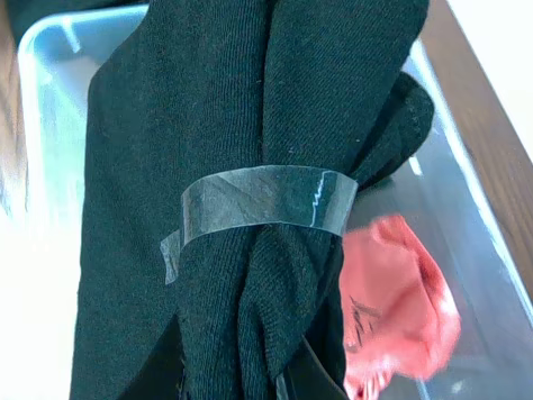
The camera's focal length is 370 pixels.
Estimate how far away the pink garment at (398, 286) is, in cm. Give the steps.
Physical size ≈ 12.3 cm
Edge pixels: (395, 216), (403, 374)
Apparent size = √((403 - 395)² + (374 - 216)²) = 158 px
Distance = focal length × physical size / apparent size = 370 × 12.3 / 158 = 28.8 cm
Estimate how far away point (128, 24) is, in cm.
25.7
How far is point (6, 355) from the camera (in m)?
0.30
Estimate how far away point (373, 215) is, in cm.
36.3
